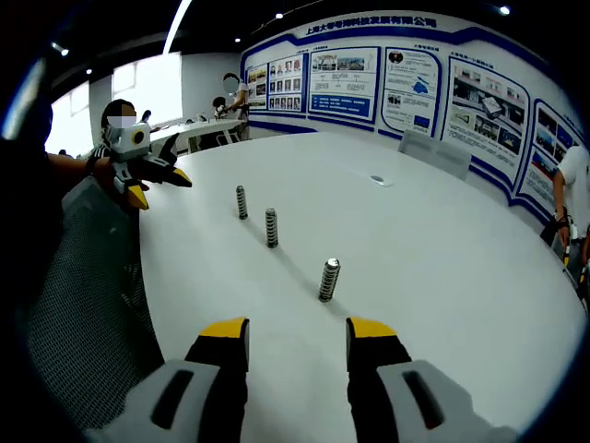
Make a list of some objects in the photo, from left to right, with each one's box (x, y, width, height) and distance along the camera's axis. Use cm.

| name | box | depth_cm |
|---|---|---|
| metal spring | [236, 186, 12, 34] | 30.1 |
| blue white wall poster | [247, 64, 20, 46] | 313.2 |
| metal spring | [266, 208, 12, 40] | 25.4 |
| blue white wall poster | [268, 54, 35, 58] | 259.8 |
| blue white wall poster | [309, 48, 70, 73] | 198.5 |
| metal spring | [319, 258, 22, 44] | 17.6 |
| gray plastic chair | [398, 130, 73, 50] | 73.8 |

